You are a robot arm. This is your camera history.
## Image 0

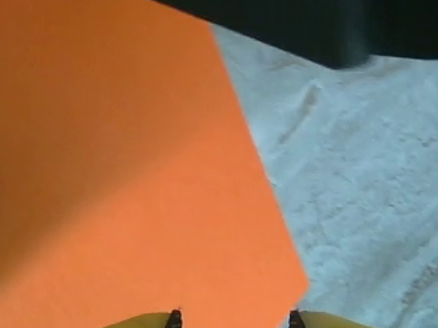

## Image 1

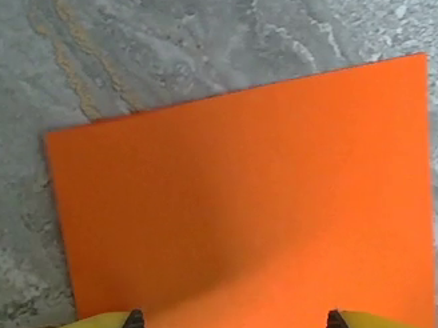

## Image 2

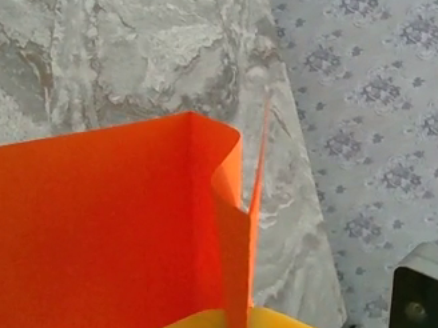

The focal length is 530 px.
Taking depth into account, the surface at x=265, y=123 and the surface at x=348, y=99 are 17.8cm apart.
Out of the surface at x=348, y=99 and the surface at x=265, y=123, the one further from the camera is the surface at x=348, y=99.
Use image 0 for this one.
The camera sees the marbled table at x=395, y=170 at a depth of 21.1cm.
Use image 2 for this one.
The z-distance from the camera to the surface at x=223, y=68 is 52.7cm.
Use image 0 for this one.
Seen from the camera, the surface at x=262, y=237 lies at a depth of 16.0cm.
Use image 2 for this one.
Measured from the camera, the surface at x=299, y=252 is 60.1cm away.
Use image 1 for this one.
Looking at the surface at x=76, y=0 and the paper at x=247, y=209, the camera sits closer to the surface at x=76, y=0.
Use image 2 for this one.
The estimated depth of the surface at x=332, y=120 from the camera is 70.1cm.
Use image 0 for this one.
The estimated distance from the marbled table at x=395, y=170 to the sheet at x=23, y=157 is 15.3cm.
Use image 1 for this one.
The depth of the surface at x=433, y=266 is 14.5cm.
